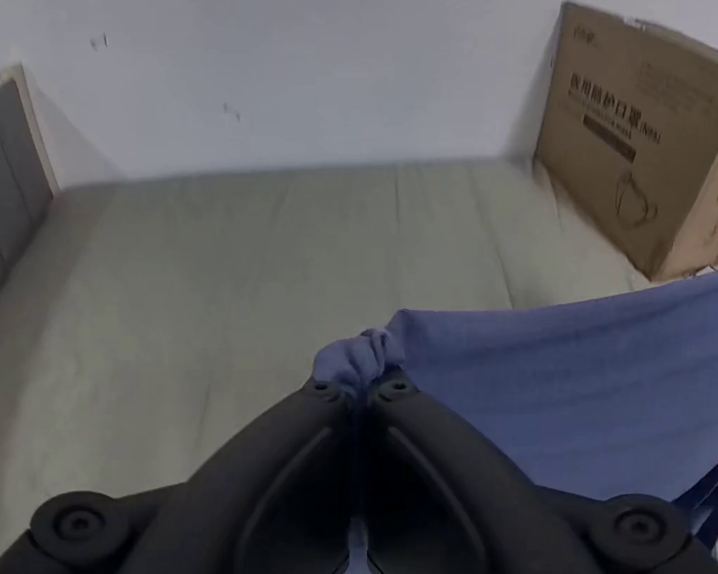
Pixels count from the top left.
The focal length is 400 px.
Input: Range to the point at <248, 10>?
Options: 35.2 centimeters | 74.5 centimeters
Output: 74.5 centimeters
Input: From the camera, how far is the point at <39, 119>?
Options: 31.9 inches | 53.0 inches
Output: 31.9 inches
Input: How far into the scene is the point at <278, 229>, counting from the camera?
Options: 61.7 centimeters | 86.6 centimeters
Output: 86.6 centimeters
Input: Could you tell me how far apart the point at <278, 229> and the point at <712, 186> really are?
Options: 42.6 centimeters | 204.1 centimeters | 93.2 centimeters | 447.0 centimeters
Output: 93.2 centimeters
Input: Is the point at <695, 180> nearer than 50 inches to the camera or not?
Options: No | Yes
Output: Yes
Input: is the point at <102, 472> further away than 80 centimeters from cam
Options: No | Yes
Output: No
